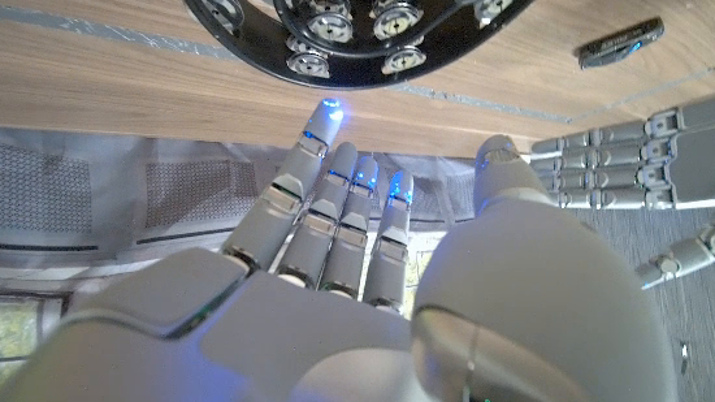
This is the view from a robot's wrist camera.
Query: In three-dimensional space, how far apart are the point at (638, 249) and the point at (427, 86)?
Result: Between the point at (638, 249) and the point at (427, 86), the distance is 191.6 cm.
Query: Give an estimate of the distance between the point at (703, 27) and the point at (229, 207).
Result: The 3D distance between the point at (703, 27) and the point at (229, 207) comes to 64.0 cm.
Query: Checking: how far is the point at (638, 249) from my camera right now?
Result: The estimated depth of the point at (638, 249) from the camera is 155.1 cm.
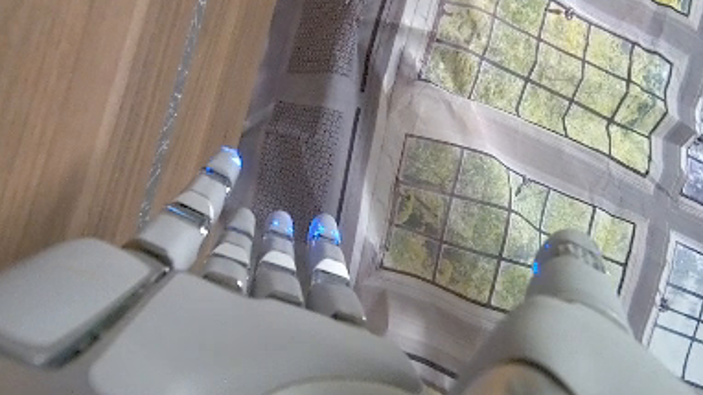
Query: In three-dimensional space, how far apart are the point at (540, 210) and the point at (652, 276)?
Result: Between the point at (540, 210) and the point at (652, 276), the distance is 19.0 cm.
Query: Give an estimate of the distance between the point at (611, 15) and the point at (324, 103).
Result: The 3D distance between the point at (611, 15) and the point at (324, 103) comes to 41.2 cm.
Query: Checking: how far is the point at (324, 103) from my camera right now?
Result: The estimated depth of the point at (324, 103) from the camera is 53.0 cm.
